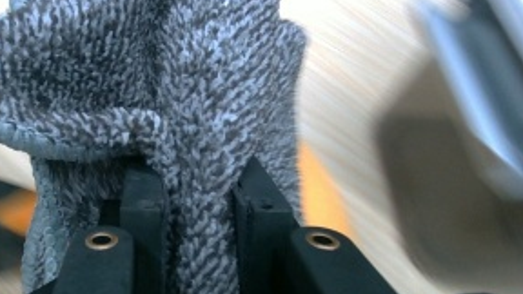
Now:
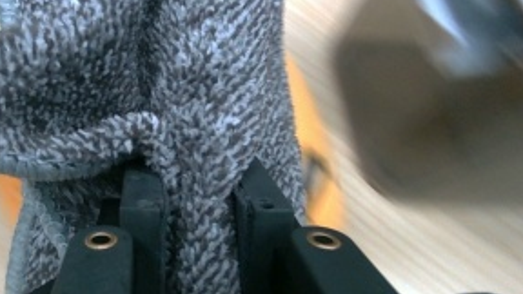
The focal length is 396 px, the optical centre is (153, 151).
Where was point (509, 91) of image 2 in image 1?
out of view
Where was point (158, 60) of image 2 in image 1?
moved
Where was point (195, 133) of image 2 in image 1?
moved
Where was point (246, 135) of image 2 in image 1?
moved
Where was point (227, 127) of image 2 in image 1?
moved
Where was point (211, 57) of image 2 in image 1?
moved
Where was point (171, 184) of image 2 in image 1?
moved
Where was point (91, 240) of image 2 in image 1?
on the gripper
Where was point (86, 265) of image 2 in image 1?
on the gripper
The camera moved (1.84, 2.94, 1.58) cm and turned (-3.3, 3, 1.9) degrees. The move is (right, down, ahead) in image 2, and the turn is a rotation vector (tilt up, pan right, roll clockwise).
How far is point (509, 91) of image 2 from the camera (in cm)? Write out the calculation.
Match in image 1: out of view, so can't triangulate
Depth: about 13.8 cm
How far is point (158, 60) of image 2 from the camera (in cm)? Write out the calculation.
Match in image 1: it moved, so can't triangulate
Depth: about 9.0 cm
